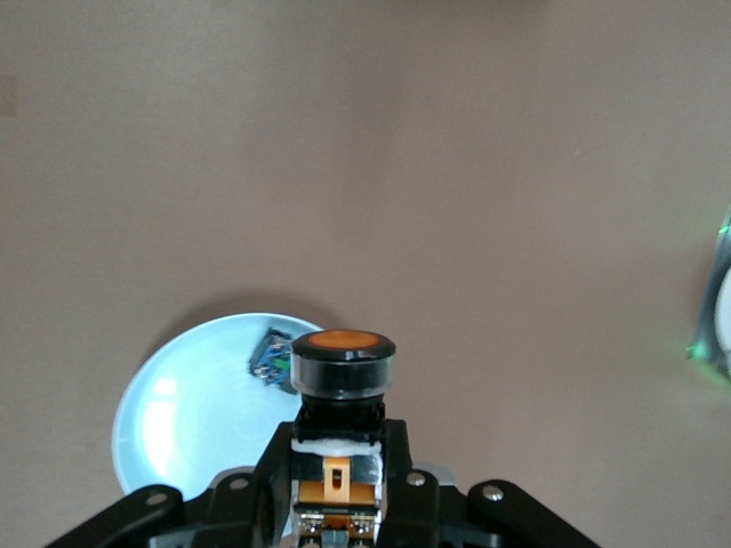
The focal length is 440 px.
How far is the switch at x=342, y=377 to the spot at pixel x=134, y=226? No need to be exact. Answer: 0.22 meters
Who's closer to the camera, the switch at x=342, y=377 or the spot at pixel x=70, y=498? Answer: the switch at x=342, y=377
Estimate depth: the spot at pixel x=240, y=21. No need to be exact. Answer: 0.29 meters
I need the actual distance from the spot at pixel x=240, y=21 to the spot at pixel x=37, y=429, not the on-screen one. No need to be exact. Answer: 0.31 meters
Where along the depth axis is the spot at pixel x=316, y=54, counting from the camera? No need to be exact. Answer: 0.31 meters
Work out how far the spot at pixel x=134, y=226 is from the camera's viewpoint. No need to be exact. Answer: 0.29 meters
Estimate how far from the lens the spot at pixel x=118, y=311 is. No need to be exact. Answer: 0.30 meters
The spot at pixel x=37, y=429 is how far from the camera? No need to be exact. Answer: 0.30 meters
